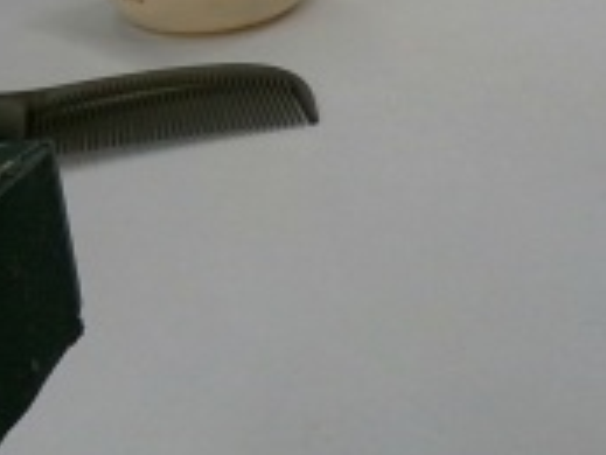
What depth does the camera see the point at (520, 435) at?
Depth: 16.1 cm.
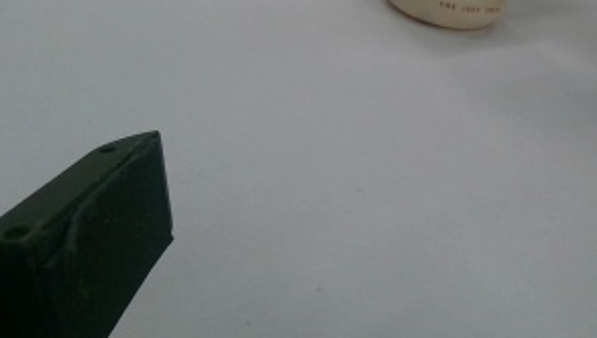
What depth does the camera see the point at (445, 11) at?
Depth: 31.0 cm.
